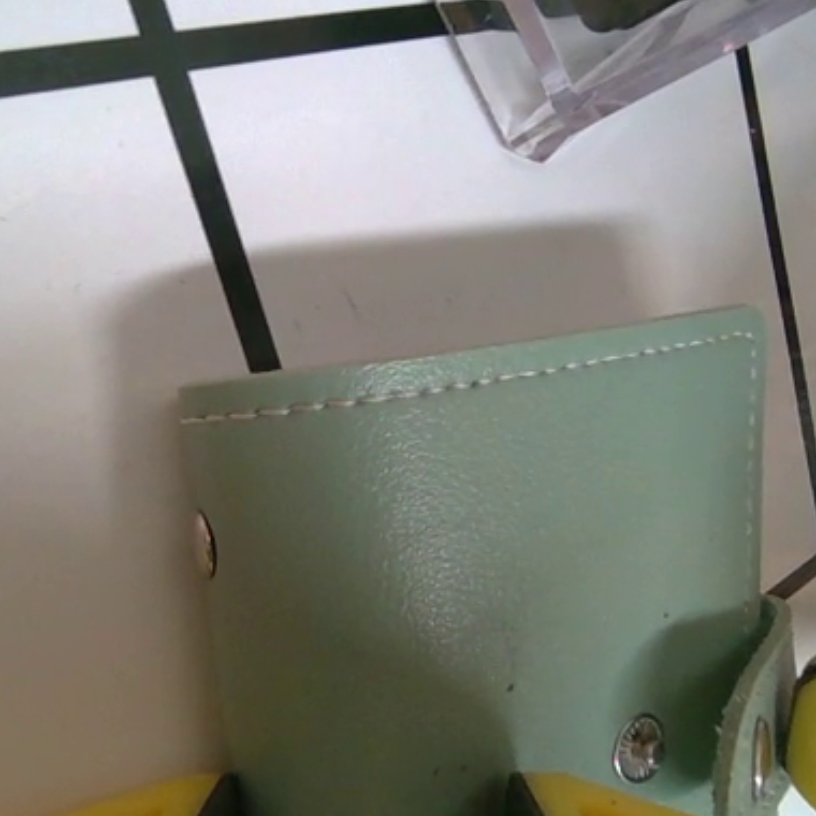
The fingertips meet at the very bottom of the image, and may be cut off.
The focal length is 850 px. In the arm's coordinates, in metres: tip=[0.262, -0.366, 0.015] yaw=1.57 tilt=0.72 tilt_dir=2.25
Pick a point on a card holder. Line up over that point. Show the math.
Card holder: at (471, 604)
Where the gripper would land: (371, 810)
Gap right in the image ≈ 0.004 m
Gap up in the image ≈ 0.024 m
Image right, in the arm's axes = (cos(yaw), sin(yaw)) = (cos(1.57), sin(1.57)) = (0.001, 1.000)
Image up, in the arm's axes = (-sin(yaw), cos(yaw)) = (-1.000, 0.001)
Move = gap right * image right + gap up * image up = 0.004 * (0.001, 1.000) + 0.024 * (-1.000, 0.001) = (-0.024, 0.004) m
Goal = tip + move = (0.262, -0.366) + (-0.024, 0.004) = (0.238, -0.362) m
Distance to move = sqrt((-0.024)^2 + 0.004^2) = 0.024 m
Already lined up (within 0.02 m)? 0.024 >= 0.02, so no
